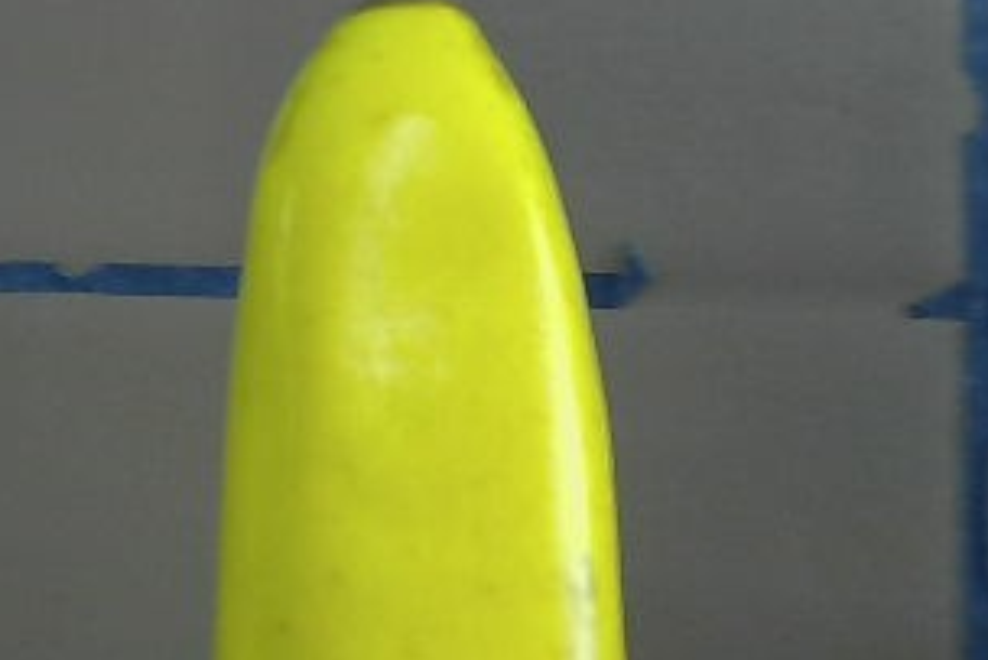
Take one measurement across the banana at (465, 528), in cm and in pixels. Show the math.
Actual size ~ 3.4 cm
Opposite edges: (222, 528), (615, 528)
Size in the image = 615 - 222 = 393 px
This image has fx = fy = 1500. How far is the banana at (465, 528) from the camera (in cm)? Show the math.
Distance from the camera = focal length * actual size / size in the image = 1500 * 3.4 / 393 = 13.0 cm
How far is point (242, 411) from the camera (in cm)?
13.7
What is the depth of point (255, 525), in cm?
13.0
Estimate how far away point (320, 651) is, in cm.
12.3
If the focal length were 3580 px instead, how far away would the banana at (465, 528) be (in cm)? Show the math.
Distance from the camera = focal length * actual size / size in the image = 3580 * 3.4 / 393 = 31.0 cm
